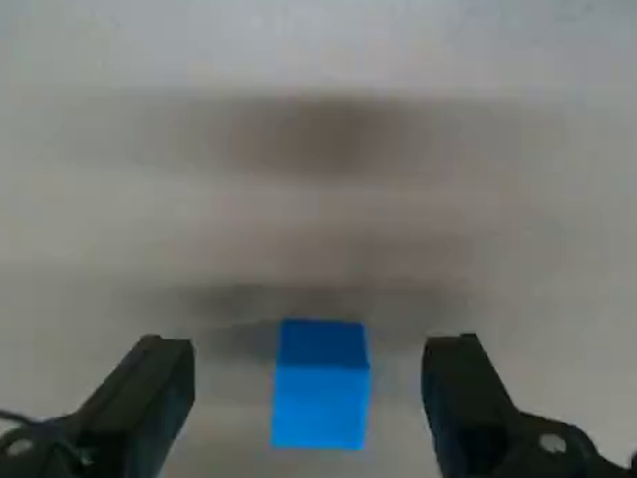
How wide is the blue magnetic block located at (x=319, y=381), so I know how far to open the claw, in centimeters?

3.5 cm.

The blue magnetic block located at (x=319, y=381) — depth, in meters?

0.195 m.

